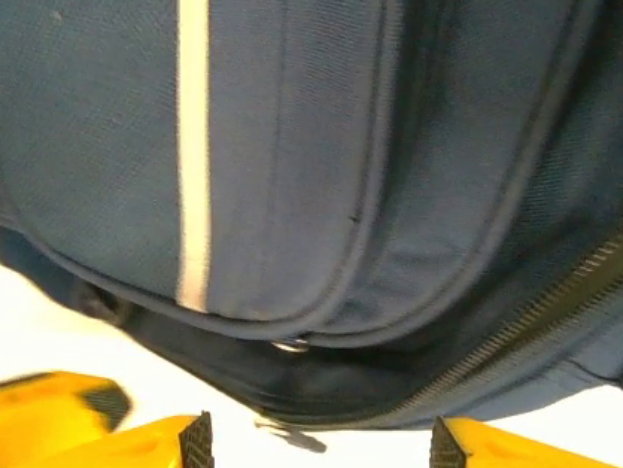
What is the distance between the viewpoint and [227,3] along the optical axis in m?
0.146

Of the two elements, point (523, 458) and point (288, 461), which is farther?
point (288, 461)

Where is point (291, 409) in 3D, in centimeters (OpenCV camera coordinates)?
(-0.7, 6.0, 19.9)

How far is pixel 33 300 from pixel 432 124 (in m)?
0.314

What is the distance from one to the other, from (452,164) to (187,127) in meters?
0.076

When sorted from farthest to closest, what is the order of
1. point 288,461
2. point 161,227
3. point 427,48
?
point 288,461 → point 161,227 → point 427,48

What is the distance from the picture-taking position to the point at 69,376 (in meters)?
0.225

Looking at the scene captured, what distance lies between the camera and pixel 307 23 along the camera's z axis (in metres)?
0.135

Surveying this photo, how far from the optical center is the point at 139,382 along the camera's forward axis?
12.44 inches

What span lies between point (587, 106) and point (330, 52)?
2.26 inches

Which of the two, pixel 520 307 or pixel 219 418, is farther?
pixel 219 418

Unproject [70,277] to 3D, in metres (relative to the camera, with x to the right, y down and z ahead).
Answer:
(-0.116, 0.021, 0.280)

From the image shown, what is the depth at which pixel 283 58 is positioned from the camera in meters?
0.142

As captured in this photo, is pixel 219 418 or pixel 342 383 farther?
pixel 219 418

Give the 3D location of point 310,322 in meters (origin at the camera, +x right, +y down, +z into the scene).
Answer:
(0.000, 0.025, 0.168)

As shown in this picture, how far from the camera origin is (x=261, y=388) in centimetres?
21.0

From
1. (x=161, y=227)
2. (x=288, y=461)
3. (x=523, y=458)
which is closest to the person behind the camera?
(x=523, y=458)

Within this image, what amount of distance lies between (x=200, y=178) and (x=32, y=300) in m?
0.252

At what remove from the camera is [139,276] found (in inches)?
7.72

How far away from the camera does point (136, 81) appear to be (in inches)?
6.79

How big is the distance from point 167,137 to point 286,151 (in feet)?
0.138

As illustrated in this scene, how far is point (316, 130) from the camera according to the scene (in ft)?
0.471

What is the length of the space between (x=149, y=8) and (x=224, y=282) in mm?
81
